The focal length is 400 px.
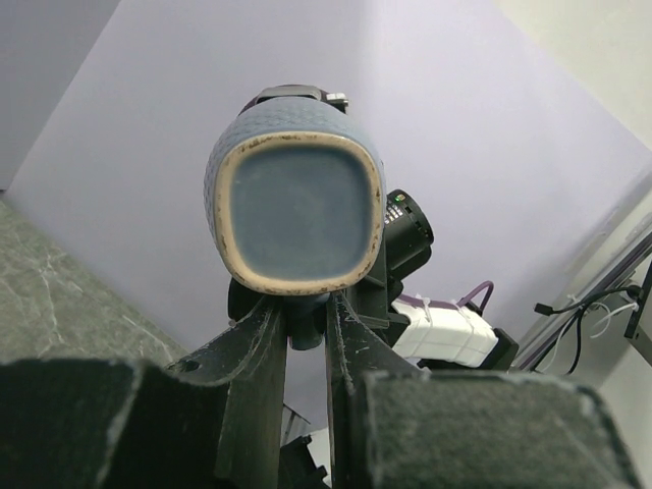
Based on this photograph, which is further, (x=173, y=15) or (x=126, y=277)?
(x=126, y=277)

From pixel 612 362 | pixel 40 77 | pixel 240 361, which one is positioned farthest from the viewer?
pixel 612 362

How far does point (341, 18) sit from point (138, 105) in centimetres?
42.4

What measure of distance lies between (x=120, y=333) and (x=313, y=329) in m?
0.682

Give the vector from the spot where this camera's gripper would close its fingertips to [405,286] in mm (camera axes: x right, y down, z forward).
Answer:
(172, 63, 668)

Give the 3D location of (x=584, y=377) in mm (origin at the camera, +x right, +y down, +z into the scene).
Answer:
(549, 276, 834)

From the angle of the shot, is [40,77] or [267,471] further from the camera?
[40,77]

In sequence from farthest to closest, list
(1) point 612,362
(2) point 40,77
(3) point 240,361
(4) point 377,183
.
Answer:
(1) point 612,362 > (2) point 40,77 > (4) point 377,183 > (3) point 240,361

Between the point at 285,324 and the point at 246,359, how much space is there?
0.044 meters

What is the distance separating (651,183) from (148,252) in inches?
39.34

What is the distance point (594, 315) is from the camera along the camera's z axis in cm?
72.7

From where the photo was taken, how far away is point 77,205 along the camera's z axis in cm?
81.9

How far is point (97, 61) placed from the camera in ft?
2.516

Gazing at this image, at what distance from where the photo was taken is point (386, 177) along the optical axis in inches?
30.60

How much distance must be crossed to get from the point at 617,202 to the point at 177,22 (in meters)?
0.906

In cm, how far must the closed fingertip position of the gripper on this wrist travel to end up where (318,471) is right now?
43.2

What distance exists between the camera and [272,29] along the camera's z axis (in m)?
0.734

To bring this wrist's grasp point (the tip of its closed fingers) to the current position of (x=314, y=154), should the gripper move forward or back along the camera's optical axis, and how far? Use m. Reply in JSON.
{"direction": "back", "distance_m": 0.048}

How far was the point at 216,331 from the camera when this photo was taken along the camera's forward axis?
0.843 m

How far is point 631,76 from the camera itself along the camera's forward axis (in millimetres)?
738

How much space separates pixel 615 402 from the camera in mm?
840

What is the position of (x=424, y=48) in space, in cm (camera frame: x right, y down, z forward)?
(18.3, -36.6, 72.8)

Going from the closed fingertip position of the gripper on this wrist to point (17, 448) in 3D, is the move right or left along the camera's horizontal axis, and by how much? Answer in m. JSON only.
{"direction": "left", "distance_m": 0.017}

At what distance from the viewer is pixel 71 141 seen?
2.616 feet

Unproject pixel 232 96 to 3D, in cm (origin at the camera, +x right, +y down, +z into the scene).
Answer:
(-17.5, -28.8, 75.8)

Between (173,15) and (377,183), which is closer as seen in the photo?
(377,183)

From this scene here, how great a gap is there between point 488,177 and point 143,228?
2.283ft
